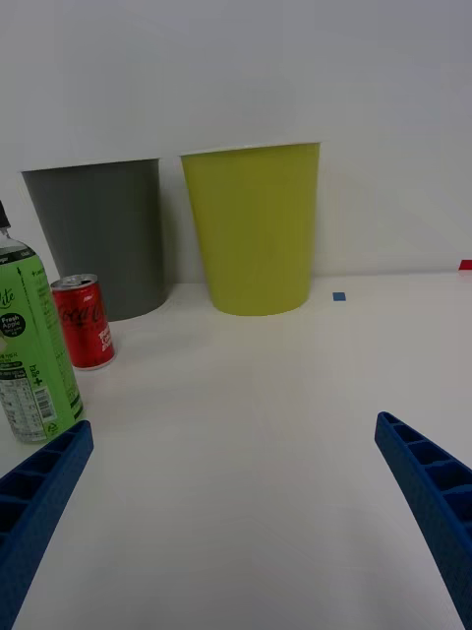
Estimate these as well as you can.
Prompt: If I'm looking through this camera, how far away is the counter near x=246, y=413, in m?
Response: about 0.358 m

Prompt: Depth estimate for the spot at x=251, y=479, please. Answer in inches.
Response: about 11.3 in

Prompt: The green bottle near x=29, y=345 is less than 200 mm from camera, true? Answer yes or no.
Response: no

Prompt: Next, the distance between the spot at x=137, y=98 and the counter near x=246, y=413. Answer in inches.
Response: about 21.0 in

